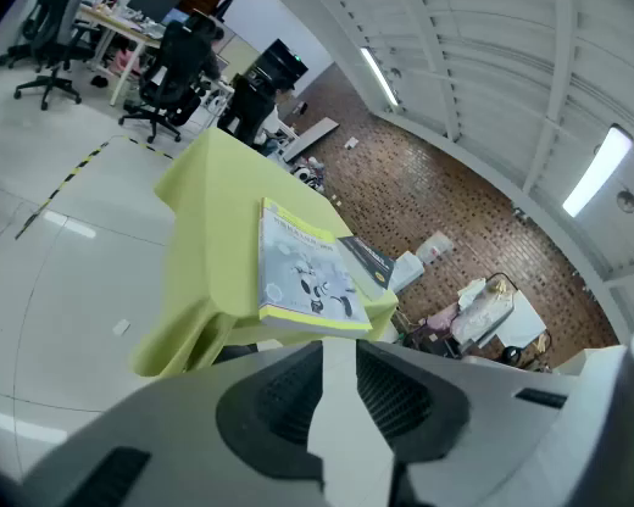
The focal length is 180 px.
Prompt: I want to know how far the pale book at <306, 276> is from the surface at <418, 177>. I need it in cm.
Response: 338.1 centimetres

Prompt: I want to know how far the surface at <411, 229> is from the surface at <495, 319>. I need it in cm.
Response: 176.5 centimetres

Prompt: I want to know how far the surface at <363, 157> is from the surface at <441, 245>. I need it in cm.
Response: 262.9 centimetres

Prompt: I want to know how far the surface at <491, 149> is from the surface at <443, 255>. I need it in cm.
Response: 201.6 centimetres

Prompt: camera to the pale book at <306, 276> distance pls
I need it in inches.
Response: 10.9 inches

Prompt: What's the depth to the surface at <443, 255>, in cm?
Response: 226.6 centimetres

